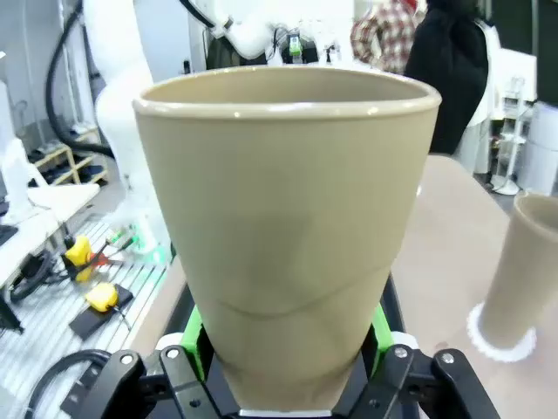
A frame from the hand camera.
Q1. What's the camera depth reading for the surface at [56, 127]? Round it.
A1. Approx. 55 cm

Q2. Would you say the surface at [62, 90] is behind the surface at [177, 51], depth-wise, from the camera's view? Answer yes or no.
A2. No

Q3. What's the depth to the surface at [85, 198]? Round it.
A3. Approx. 87 cm

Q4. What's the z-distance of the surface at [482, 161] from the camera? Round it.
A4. Approx. 148 cm

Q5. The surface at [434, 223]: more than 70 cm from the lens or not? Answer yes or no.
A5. No

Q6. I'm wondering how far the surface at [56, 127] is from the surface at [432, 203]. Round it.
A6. Approx. 80 cm

